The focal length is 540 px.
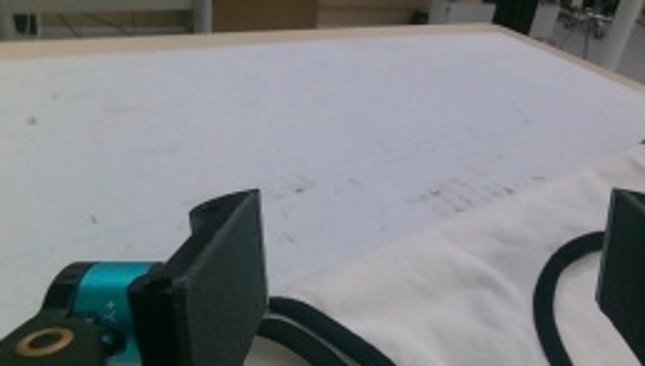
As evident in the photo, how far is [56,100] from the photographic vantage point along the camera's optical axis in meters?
0.336

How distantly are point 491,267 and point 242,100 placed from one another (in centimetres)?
20.4

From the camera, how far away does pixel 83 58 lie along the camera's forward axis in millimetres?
396

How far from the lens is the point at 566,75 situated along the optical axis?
0.536 meters

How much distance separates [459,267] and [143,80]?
0.248 m

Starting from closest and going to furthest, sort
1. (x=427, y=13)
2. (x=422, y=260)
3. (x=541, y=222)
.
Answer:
1. (x=422, y=260)
2. (x=541, y=222)
3. (x=427, y=13)

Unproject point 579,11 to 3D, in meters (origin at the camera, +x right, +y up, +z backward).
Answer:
(1.209, 0.812, -2.476)

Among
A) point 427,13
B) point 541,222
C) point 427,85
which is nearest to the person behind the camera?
point 541,222

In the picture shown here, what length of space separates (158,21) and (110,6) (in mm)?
476

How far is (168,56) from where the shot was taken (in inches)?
16.59

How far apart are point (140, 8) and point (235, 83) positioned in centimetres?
157.7

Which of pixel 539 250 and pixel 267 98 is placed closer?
pixel 539 250

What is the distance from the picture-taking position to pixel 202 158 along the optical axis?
299 mm

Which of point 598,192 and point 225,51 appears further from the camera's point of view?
point 225,51

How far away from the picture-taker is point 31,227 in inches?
9.20

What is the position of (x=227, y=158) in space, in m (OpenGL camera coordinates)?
(-0.050, 0.013, -0.302)

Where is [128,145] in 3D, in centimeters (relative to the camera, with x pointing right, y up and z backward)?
(-10.1, 1.9, -30.1)

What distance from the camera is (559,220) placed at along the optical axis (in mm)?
283

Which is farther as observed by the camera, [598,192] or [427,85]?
[427,85]

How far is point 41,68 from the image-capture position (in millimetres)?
373

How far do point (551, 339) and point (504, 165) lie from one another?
156mm

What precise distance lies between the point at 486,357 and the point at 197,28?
1886 millimetres

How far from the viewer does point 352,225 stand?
26.2cm
